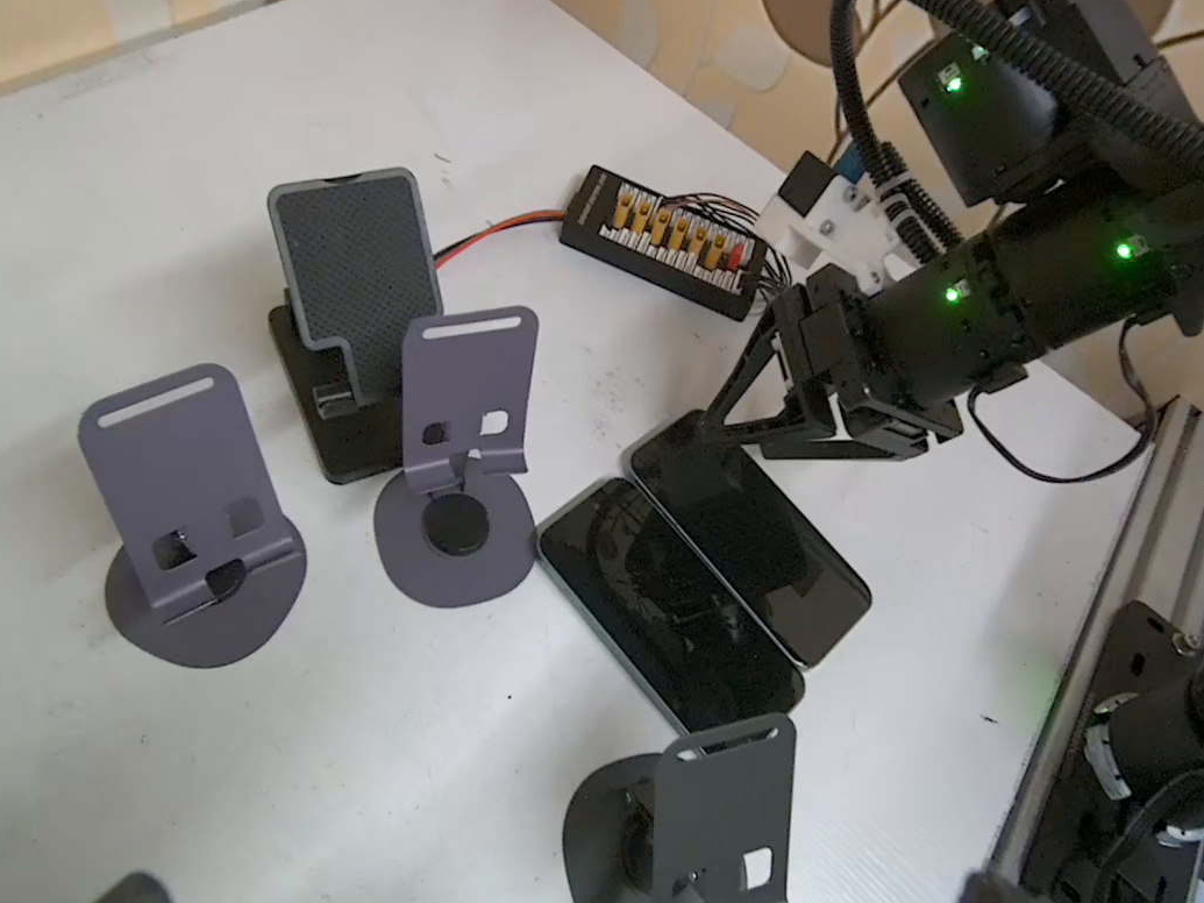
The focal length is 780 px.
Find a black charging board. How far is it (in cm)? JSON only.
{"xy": [627, 226], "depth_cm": 53.6}
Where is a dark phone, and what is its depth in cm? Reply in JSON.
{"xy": [760, 541], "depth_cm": 44.2}
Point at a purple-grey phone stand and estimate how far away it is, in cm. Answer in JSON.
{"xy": [209, 566], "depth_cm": 31.8}
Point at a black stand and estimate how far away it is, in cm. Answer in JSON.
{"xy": [675, 827], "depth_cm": 27.3}
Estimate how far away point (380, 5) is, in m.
0.632
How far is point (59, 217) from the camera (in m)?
0.454
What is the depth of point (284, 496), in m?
0.397
